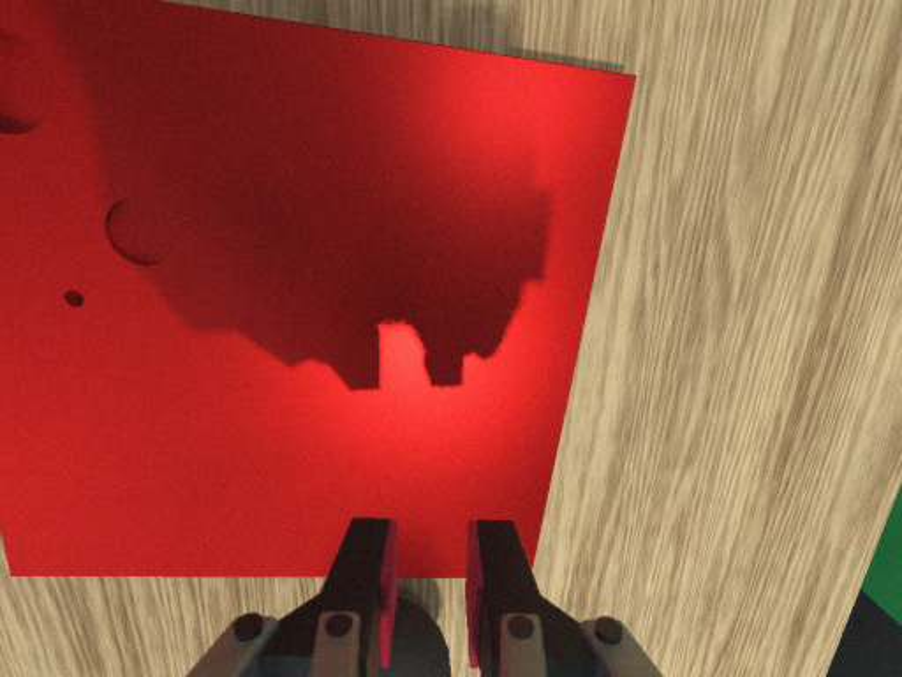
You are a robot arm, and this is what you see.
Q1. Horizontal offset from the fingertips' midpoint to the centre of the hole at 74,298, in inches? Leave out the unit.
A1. 4.7

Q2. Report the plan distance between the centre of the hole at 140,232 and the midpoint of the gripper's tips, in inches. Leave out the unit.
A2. 4.3

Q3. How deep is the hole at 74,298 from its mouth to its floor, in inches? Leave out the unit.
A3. 0.2

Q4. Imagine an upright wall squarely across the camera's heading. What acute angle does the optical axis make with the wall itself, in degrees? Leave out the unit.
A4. 20

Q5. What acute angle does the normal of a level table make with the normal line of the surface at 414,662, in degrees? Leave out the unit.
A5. 63

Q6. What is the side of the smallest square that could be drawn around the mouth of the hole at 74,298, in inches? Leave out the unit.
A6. 0.2

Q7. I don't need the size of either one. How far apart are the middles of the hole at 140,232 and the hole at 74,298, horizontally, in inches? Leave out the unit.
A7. 1.3

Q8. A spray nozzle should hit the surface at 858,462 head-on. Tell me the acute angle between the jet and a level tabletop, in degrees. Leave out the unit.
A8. 90

